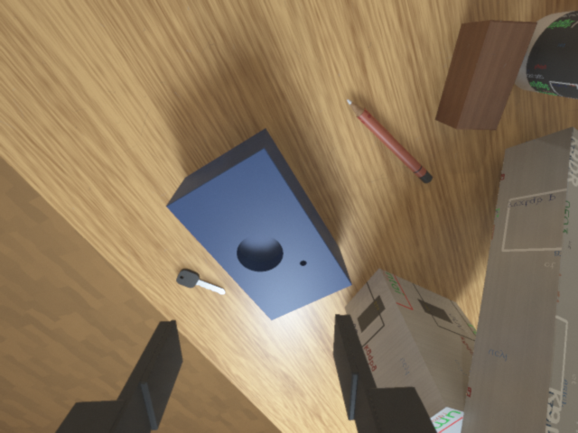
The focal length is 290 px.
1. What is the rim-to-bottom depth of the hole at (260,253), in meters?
0.012
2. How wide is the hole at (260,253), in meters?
0.034
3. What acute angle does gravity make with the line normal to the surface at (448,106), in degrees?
90
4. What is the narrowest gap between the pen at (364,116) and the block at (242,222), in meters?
0.059
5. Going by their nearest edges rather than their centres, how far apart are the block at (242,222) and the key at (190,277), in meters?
0.043
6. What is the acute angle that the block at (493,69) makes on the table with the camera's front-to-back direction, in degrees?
7
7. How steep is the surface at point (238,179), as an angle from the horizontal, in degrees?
0
